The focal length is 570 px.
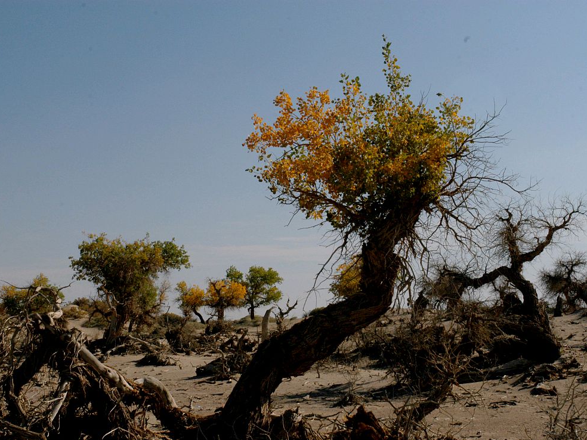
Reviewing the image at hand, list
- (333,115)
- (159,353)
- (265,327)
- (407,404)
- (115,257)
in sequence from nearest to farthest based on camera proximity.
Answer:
(407,404)
(333,115)
(265,327)
(159,353)
(115,257)

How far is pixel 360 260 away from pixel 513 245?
378 inches

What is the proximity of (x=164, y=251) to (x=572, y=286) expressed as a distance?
73.4 feet

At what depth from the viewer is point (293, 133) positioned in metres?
9.53

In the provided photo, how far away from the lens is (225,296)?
43.0m

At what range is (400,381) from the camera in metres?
14.3

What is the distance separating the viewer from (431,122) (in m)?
8.84

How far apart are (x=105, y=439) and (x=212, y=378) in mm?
8611

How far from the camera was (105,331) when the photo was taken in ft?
83.8

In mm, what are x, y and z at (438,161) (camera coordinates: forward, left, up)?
(8555, -2171, 871)

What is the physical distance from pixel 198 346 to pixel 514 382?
558 inches

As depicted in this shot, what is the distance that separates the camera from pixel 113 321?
76.6ft

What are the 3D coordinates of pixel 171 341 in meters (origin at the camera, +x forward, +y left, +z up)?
(24.48, 5.26, -5.23)

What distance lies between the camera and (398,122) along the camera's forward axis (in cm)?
881

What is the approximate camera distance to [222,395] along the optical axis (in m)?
14.2

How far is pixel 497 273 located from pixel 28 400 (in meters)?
13.2

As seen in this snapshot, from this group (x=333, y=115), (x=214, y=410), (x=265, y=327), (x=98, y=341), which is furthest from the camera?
(x=98, y=341)

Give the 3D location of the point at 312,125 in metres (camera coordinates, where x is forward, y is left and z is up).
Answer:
(9.40, -0.32, 1.56)

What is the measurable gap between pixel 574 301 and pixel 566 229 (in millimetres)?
12121

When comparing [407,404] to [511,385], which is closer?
[407,404]

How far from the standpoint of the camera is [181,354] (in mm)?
23096

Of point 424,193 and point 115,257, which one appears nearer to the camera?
point 424,193

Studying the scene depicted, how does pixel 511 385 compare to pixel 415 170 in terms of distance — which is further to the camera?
pixel 511 385
